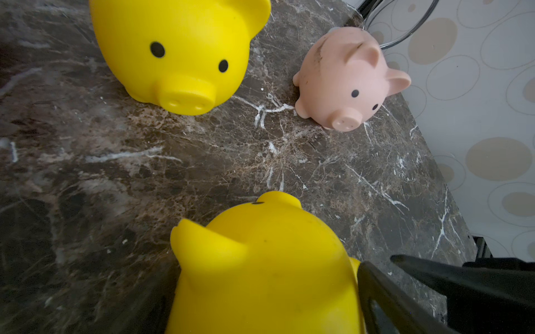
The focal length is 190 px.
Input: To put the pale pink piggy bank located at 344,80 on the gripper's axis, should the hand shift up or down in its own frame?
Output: up
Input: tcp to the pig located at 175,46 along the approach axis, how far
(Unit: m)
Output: 0.056
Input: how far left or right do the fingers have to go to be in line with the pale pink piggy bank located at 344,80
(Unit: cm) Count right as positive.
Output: 8.4
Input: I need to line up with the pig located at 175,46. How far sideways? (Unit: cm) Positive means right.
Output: -4.9
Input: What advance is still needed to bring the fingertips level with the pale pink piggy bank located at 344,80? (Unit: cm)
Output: 15.3
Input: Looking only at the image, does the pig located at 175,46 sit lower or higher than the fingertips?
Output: higher
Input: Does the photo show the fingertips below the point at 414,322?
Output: no
